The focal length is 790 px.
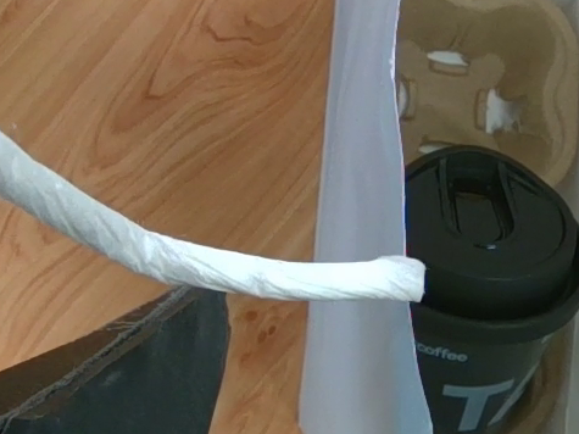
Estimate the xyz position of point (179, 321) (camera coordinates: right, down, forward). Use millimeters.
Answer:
(-16, 16, 128)

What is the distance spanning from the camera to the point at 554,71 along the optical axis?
13.68 inches

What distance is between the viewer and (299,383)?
374 millimetres

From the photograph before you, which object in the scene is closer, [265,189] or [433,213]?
[433,213]

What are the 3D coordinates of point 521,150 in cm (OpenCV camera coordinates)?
(10.9, -3.1, 36.0)

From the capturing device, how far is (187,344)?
13.2 centimetres

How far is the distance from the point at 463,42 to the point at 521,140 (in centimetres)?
5.6

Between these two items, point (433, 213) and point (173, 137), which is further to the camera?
point (173, 137)

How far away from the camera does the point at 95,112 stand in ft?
1.236

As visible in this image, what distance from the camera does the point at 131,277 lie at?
0.373 metres

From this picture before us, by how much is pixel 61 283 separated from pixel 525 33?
237mm

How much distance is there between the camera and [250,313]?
14.76 inches

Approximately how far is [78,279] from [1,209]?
44mm

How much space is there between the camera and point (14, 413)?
8.9cm

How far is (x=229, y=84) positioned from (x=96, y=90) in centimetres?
5.8

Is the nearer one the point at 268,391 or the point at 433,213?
the point at 433,213

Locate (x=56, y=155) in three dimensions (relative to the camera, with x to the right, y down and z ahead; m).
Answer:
(-0.099, -0.027, 0.375)

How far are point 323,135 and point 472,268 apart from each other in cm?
14.0

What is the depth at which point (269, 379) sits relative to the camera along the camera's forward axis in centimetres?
37.4

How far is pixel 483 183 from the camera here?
29.7cm

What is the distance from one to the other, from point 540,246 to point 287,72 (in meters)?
0.163
